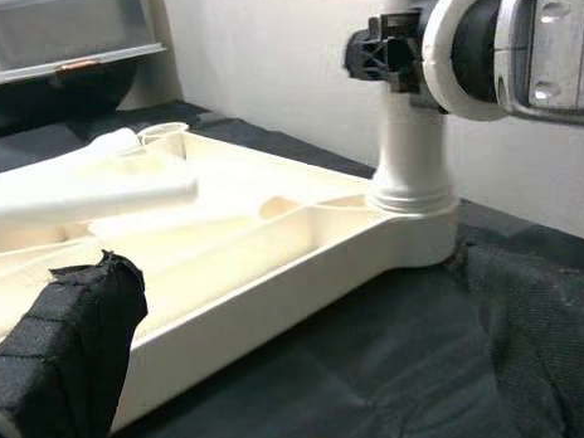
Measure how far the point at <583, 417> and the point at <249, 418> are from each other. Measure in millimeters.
Best guess: 185mm.
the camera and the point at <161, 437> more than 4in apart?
Yep.
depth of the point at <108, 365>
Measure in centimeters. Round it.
It's roughly 8cm from the lens.
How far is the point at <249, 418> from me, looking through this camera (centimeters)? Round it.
23cm from the camera.
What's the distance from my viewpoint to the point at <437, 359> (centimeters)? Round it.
Roughly 26cm from the viewpoint.
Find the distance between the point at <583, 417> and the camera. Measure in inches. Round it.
Close to 3in.
